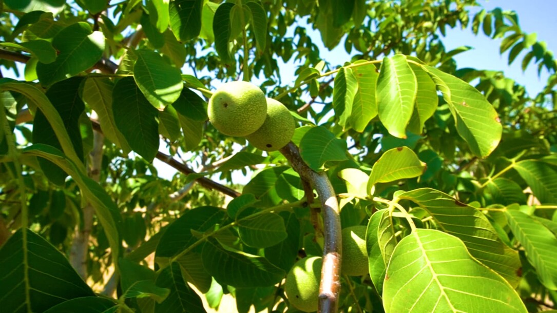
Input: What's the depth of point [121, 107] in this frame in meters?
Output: Approximately 0.485 metres
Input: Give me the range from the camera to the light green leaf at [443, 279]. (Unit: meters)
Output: Approximately 0.321 metres
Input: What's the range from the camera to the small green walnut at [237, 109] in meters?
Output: Approximately 0.444 metres
